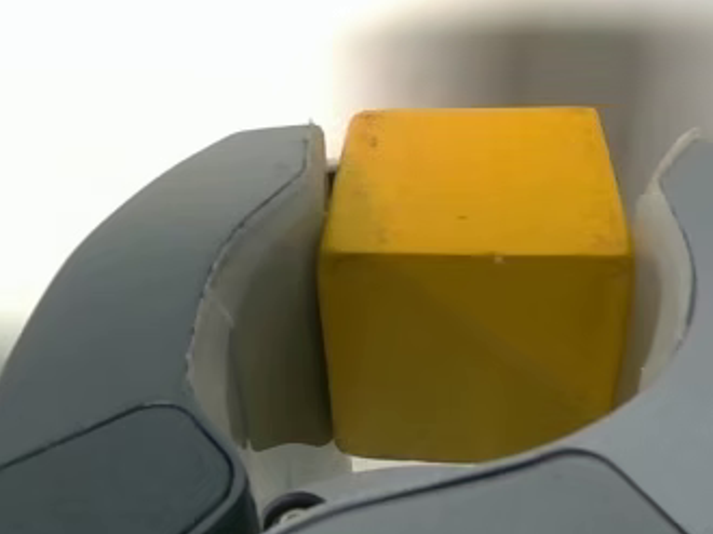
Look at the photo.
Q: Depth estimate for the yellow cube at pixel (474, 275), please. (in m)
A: About 0.106 m.
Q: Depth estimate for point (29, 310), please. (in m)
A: About 0.307 m.
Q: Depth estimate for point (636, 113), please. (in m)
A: About 0.227 m.
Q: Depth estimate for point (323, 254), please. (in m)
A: About 0.108 m.
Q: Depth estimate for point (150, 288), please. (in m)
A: About 0.088 m.
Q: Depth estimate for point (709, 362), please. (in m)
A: About 0.070 m.
